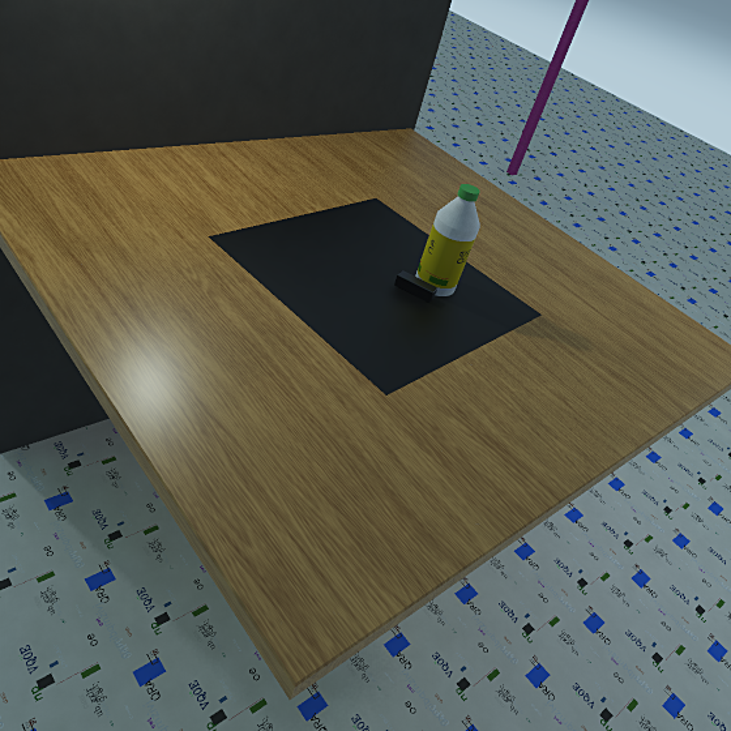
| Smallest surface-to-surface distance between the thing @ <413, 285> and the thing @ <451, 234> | 0.7 centimeters |
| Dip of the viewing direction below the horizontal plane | 39° |
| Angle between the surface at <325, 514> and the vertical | 90° |
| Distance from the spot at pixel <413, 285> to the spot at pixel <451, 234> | 9.8 centimeters |
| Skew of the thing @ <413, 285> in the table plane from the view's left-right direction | 29° |
